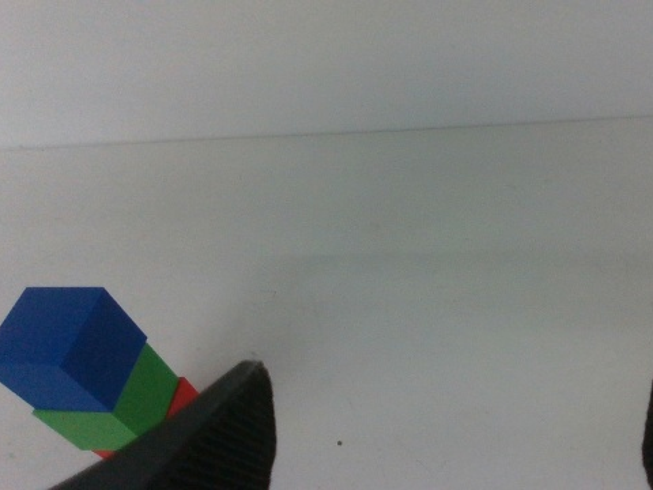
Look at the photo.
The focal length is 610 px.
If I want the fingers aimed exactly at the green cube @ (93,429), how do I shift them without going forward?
left: 202mm, down: 153mm
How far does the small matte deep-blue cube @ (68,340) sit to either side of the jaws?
left: 191mm
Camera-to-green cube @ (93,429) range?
363mm
